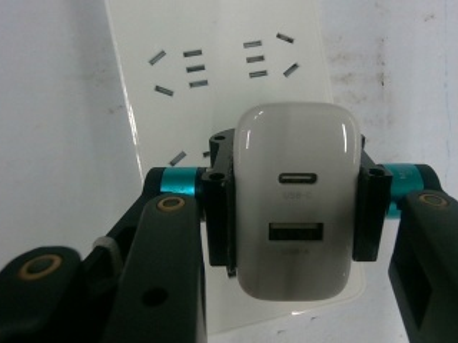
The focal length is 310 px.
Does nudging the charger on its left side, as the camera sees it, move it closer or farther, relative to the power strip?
farther

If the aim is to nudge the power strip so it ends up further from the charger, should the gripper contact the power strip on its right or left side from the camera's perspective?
right

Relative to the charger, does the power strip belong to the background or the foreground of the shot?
the background

